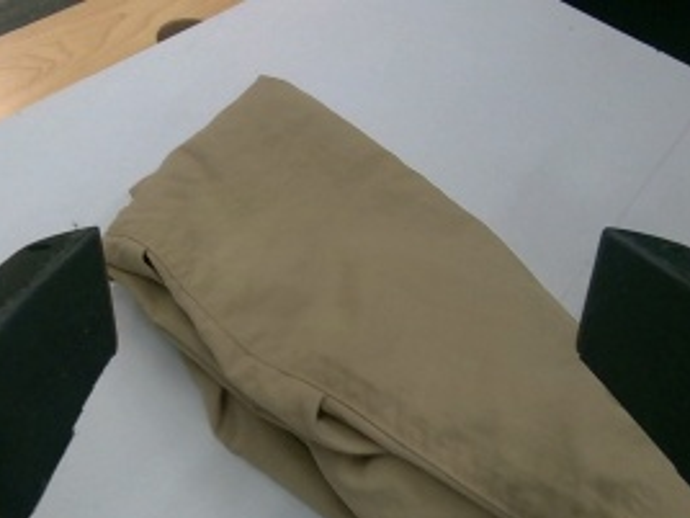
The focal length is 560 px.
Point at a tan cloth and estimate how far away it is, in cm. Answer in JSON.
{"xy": [374, 336], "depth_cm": 20.2}
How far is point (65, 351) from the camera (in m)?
0.082
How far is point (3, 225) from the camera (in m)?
0.278
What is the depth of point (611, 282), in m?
0.090
